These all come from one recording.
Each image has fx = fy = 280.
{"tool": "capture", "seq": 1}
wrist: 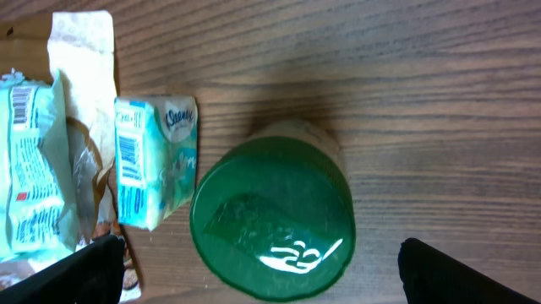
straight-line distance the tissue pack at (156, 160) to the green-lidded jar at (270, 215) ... 7.8 centimeters.
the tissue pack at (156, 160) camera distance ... 14.8 centimeters.
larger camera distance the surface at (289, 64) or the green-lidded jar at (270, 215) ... The surface at (289, 64).
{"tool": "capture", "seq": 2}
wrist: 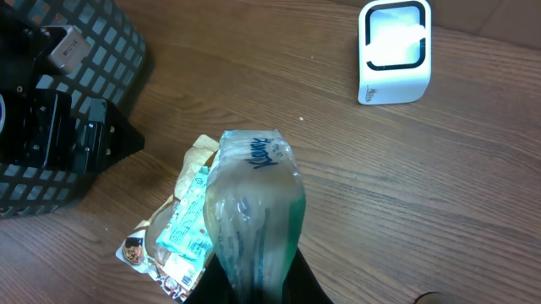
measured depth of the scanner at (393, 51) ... 35.6 centimeters.
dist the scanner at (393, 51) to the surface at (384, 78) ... 3.8 centimeters.
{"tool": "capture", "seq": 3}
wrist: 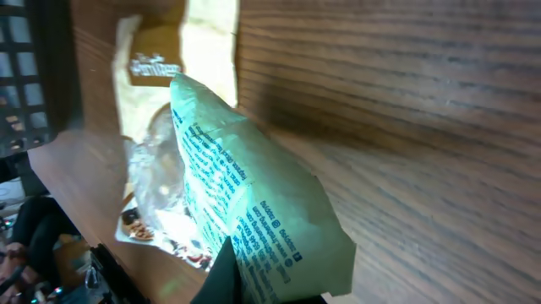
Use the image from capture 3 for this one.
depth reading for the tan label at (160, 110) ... 22.6 centimeters.
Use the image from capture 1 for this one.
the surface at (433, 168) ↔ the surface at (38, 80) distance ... 26.9 centimeters.
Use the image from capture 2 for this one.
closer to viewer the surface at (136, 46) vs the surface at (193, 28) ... The surface at (136, 46).
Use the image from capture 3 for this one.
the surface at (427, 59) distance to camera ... 11.9 centimeters.
